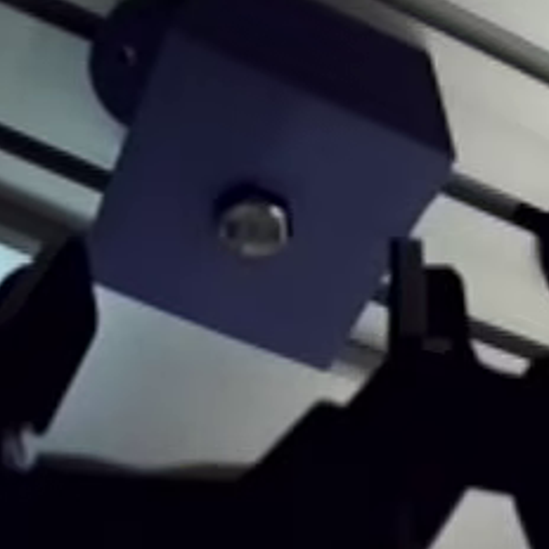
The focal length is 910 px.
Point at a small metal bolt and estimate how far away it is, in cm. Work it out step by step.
Location: (254, 218)
Edge pixels: (218, 224), (289, 224)
Size in pixels = 289 − 218 = 71 px
Real size ≈ 1.8 cm
Depth = focal length × real size / size in pixels = 910 × 1.8 / 71 = 23.1 cm
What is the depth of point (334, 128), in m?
0.21
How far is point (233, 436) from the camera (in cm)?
33.9
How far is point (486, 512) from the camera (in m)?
0.37
